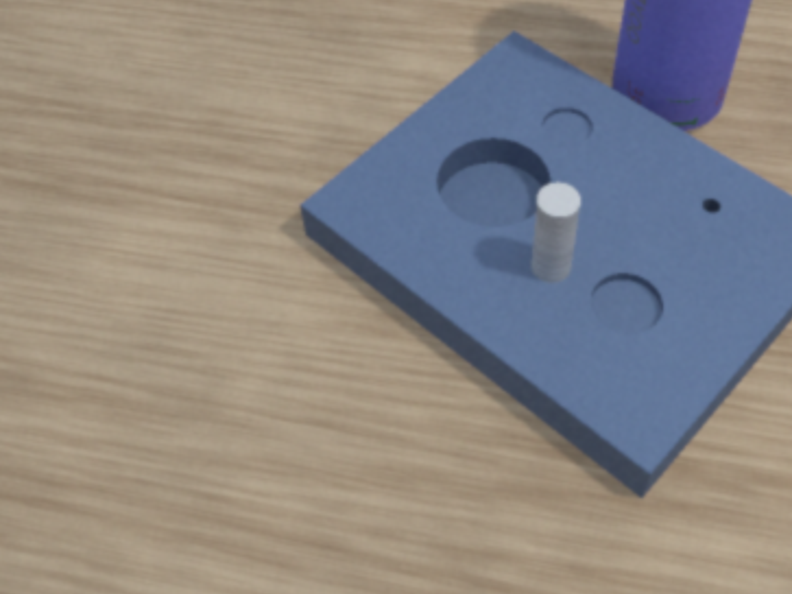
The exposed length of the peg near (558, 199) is 4 centimetres.
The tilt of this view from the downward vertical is 33°.
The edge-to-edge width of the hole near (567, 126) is 2 centimetres.
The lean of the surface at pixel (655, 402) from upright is 90°.
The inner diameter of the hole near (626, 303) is 3 centimetres.
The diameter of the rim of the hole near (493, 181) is 5 centimetres.
